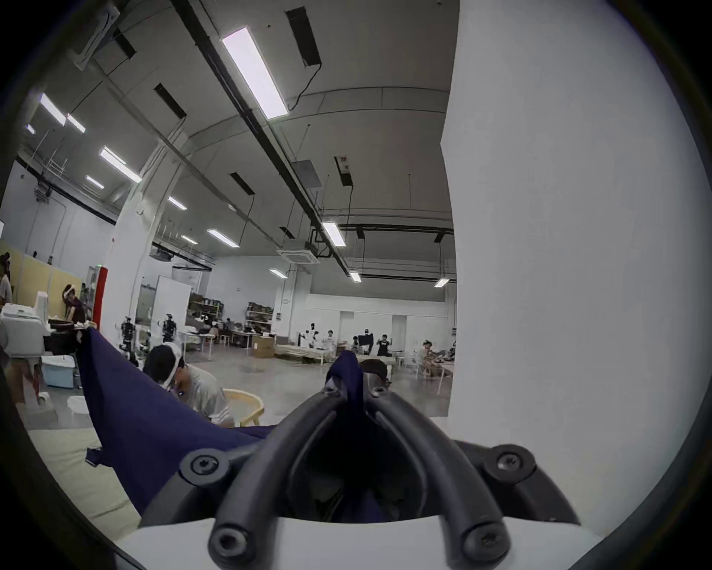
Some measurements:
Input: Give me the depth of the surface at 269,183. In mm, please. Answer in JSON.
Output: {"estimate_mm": 5482}
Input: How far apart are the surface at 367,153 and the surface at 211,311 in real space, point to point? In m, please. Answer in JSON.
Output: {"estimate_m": 9.693}
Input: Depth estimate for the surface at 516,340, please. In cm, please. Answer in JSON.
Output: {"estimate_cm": 58.0}
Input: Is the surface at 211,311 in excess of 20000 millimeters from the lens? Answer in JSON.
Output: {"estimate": false}
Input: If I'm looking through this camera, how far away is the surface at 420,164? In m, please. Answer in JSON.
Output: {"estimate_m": 4.436}
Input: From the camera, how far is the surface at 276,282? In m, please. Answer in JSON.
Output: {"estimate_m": 9.191}
